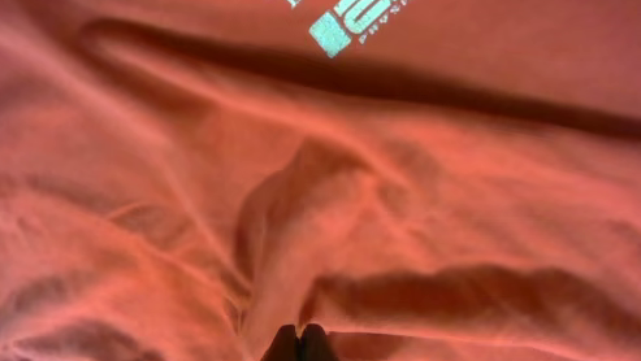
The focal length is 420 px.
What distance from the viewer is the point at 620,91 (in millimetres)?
168

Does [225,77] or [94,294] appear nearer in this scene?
[225,77]

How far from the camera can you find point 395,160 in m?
0.185

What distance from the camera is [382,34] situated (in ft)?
0.552

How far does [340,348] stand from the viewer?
222 millimetres

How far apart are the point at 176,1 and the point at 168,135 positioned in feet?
0.187

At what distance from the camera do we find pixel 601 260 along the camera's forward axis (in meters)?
0.192

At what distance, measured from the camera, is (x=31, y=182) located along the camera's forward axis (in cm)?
20.9

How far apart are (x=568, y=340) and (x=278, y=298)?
144 millimetres

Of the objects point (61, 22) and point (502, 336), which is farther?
point (502, 336)

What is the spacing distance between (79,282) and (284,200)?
0.132 meters

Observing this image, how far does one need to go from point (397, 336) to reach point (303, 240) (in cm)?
7.3

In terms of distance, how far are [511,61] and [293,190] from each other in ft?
0.340

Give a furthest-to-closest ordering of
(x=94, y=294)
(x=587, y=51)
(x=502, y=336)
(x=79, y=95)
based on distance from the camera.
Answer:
(x=94, y=294) → (x=502, y=336) → (x=79, y=95) → (x=587, y=51)

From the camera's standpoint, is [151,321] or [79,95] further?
[151,321]

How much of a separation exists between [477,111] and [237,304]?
15.1 centimetres

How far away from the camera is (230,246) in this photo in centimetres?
20.7

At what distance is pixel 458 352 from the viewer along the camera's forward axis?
217mm

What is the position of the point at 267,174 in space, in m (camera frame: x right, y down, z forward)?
(-0.025, -0.003, 0.193)

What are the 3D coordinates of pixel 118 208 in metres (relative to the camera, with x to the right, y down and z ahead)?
(-0.102, 0.014, 0.210)

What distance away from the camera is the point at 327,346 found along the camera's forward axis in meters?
0.079

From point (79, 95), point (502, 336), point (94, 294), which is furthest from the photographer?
point (94, 294)

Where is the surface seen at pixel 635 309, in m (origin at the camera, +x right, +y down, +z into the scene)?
(0.147, 0.061, 0.199)
